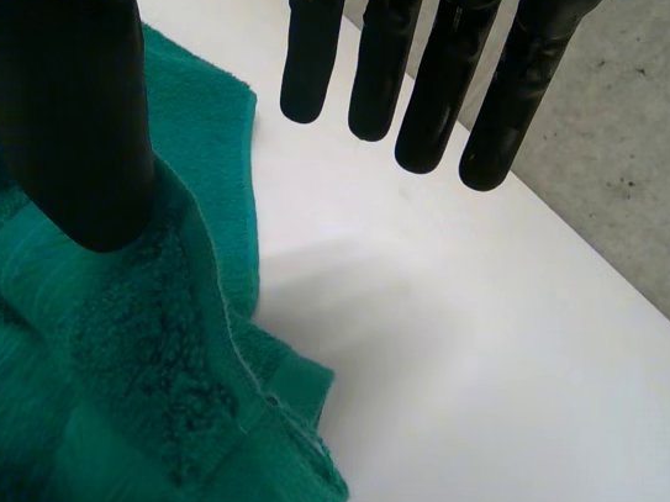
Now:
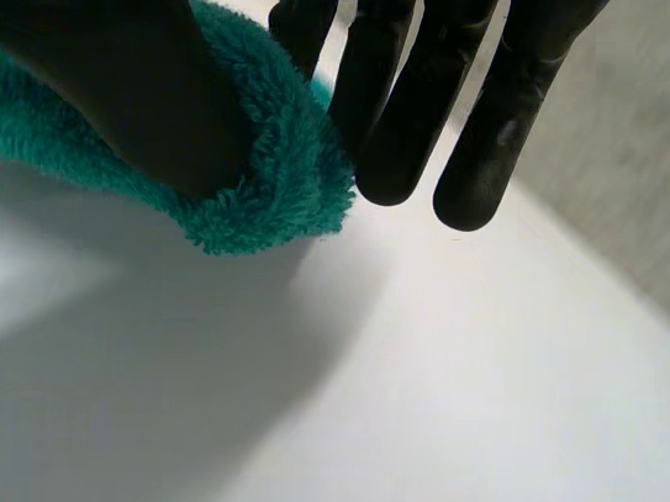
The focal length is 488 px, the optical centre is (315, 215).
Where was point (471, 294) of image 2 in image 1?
[584, 498]
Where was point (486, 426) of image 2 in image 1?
out of view
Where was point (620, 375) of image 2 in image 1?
out of view
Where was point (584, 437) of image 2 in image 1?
out of view
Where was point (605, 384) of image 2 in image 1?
out of view
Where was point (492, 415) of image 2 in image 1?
out of view
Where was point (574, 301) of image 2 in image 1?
out of view
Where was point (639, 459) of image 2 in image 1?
out of view
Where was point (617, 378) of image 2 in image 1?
out of view
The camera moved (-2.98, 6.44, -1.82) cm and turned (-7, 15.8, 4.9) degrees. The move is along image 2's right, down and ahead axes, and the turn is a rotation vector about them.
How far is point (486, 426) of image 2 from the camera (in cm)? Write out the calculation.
Same point in image 1: out of view, so can't triangulate
Estimated depth ≈ 29.2 cm
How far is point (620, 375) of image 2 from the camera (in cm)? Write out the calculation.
Same point in image 1: out of view, so can't triangulate
Estimated depth ≈ 42.7 cm
